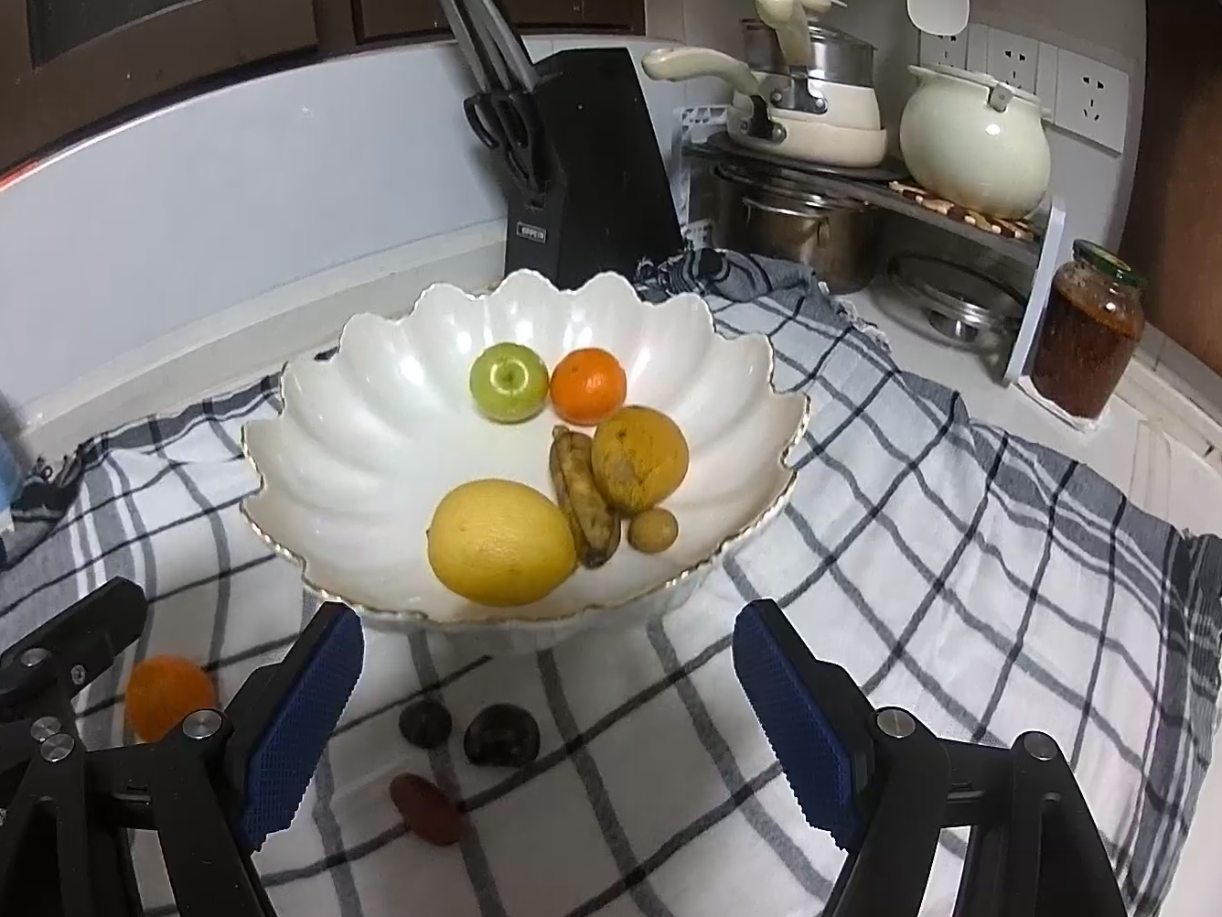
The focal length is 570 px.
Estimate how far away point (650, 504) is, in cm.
25.9
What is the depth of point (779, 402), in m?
0.272
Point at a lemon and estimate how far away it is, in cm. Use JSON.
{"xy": [503, 543], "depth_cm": 22.2}
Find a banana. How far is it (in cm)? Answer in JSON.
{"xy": [585, 497], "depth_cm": 26.4}
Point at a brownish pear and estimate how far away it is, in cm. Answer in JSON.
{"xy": [640, 458], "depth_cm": 25.3}
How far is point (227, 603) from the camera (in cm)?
26.3
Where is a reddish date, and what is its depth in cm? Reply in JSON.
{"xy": [430, 808], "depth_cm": 17.0}
